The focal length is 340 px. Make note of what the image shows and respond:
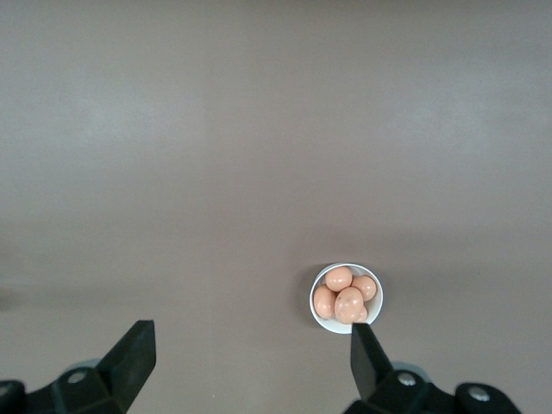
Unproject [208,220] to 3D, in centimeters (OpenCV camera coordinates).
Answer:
(-11.7, 2.0, 56.0)

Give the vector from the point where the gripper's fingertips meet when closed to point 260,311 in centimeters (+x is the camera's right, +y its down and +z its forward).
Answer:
(-1.9, 12.1, 41.8)

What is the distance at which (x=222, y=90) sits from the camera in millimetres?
533

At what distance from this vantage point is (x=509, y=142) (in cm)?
55.5

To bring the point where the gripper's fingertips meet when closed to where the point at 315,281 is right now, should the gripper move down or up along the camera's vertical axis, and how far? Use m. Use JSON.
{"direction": "down", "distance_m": 0.060}

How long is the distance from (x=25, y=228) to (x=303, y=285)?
18.81 inches

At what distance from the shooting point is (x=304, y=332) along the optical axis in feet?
1.93

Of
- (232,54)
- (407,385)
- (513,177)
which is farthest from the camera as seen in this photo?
(513,177)

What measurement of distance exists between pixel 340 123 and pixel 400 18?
0.621ft

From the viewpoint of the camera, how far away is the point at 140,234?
56.0 cm

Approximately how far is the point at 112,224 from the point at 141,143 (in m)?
0.14

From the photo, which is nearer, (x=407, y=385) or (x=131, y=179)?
(x=407, y=385)

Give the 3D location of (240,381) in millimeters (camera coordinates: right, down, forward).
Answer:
(-68, 312, 598)

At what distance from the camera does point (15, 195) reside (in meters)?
0.55

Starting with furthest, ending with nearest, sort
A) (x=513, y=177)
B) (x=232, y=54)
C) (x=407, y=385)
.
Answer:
(x=513, y=177)
(x=232, y=54)
(x=407, y=385)

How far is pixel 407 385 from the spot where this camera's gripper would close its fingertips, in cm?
8.1

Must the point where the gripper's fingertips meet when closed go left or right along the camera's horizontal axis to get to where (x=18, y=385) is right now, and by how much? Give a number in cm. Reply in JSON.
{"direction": "left", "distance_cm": 8.0}

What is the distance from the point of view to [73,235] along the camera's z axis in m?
0.56

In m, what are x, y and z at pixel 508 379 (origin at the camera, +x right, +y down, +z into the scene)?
(0.424, 0.316, 0.609)

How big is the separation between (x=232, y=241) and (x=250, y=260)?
0.147 ft

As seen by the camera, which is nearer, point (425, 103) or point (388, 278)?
point (425, 103)

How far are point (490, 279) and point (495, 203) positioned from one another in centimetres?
13.5

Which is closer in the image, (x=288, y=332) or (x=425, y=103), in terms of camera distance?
(x=425, y=103)

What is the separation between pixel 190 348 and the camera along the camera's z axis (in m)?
0.59

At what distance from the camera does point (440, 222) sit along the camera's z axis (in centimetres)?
56.9

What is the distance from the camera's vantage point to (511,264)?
1.911 feet

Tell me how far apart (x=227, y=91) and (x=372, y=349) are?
1.606ft
